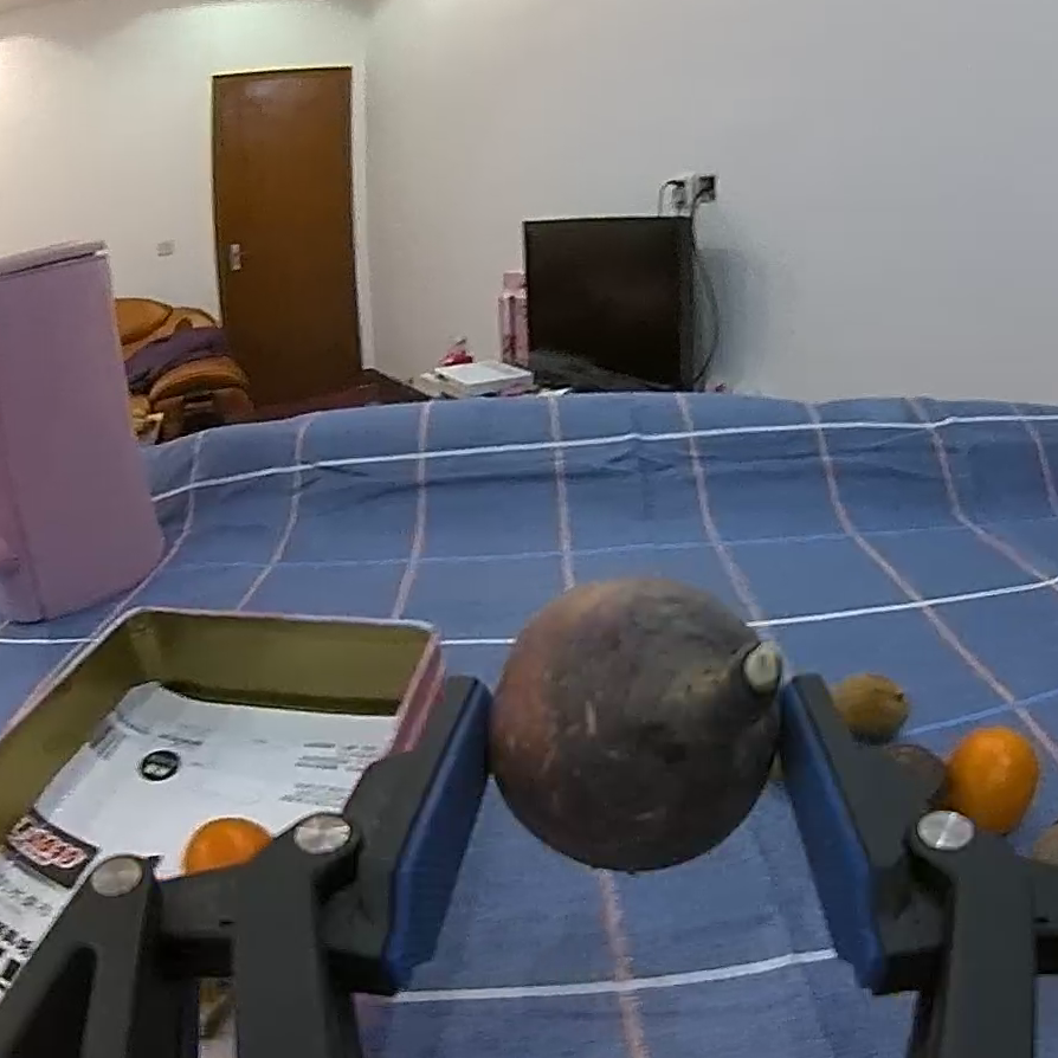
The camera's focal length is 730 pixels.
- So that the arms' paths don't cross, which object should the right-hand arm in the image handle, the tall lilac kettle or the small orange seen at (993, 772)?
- The small orange.
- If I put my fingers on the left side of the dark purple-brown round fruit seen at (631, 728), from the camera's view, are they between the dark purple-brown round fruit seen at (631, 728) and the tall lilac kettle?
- Yes.
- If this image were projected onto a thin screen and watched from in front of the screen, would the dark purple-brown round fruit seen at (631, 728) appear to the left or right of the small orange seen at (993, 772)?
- Left.
